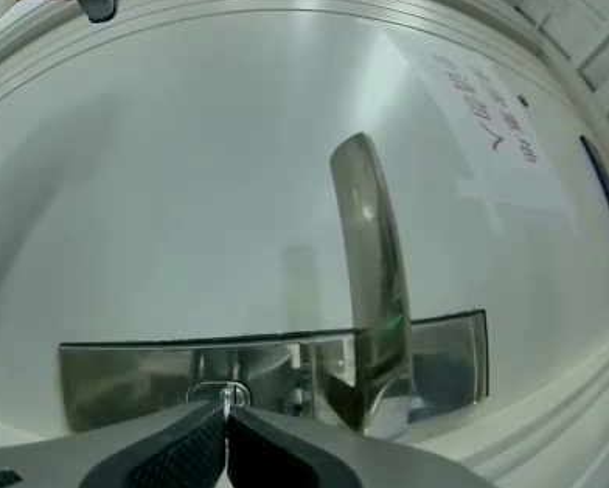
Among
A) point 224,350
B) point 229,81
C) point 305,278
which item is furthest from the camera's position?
point 229,81

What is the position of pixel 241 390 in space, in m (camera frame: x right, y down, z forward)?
(-0.035, 0.090, 0.122)

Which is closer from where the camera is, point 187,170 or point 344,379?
point 344,379

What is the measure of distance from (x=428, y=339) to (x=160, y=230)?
0.21m

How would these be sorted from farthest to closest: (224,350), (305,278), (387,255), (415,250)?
(415,250)
(305,278)
(224,350)
(387,255)

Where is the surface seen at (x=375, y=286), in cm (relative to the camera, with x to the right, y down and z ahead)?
(3.0, 1.7, 10.1)

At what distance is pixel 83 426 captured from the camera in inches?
3.34

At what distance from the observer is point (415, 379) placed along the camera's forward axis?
0.482 feet

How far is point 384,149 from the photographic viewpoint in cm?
21.5

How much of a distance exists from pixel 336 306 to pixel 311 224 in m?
0.06

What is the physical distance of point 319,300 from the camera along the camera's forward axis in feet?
0.52

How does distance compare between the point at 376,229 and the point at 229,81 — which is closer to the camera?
the point at 376,229

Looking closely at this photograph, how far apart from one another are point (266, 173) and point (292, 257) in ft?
0.23

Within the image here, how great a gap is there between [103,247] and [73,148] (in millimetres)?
133

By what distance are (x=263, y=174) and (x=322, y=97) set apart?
11.3cm

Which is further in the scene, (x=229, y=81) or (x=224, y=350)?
(x=229, y=81)

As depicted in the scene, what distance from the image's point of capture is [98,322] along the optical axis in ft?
0.39

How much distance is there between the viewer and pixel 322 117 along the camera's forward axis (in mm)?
216

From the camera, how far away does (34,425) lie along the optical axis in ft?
0.23

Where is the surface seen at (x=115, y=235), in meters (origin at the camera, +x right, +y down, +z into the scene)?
(-0.143, -0.013, 0.144)

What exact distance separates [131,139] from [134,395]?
22.2 cm

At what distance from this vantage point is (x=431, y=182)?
213 millimetres

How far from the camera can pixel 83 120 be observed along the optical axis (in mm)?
177
